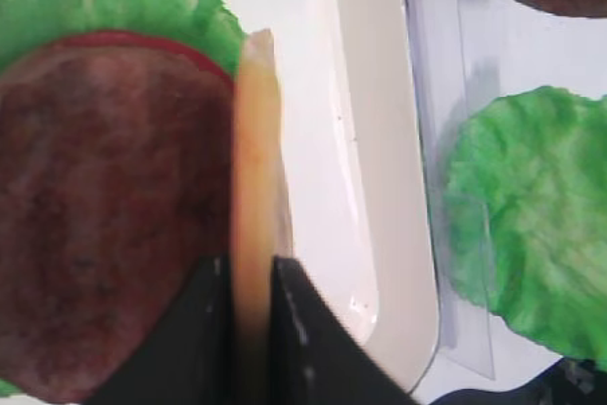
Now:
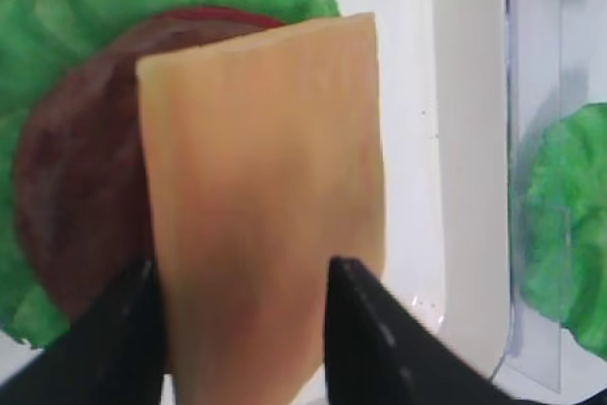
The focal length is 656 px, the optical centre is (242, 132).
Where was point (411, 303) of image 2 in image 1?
[346, 304]
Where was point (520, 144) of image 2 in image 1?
[437, 141]
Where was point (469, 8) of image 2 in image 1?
[372, 14]
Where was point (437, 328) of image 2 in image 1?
[372, 327]
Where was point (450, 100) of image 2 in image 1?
[364, 104]
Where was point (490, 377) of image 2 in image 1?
[425, 370]
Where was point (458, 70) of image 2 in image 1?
[368, 75]
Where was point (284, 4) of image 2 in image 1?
[182, 23]
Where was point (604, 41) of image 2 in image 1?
[511, 36]
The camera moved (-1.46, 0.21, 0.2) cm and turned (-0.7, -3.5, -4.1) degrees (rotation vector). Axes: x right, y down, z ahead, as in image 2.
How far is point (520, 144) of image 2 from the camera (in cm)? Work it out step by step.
In image 1: (437, 141)
Lens distortion: small
Corrected for the turn = (437, 141) rotated by (0.7, 3.5, 4.1) degrees = (481, 149)
Parallax in x = 481 - 520 = -39 px
Pixels from centre = 481 - 242 = 239 px
Depth = (focal length × move right - pixels from centre × move ahead) / parallax = (656 × (-1.46) - 239 × 0.2) / (-39) = (-957.76 - 47.8) / (-39) = -1005.56 / (-39) = 25.8 cm
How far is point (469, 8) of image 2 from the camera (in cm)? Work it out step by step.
In image 1: (372, 14)
Lens distortion: small
Corrected for the turn = (372, 14) rotated by (0.7, 3.5, 4.1) degrees = (423, 15)
Parallax in x = 423 - 469 = -46 px
Pixels from centre = 423 - 242 = 181 px
Depth = (focal length × move right - pixels from centre × move ahead) / parallax = (656 × (-1.46) - 181 × 0.2) / (-46) = (-957.76 - 36.2) / (-46) = -993.96 / (-46) = 21.6 cm
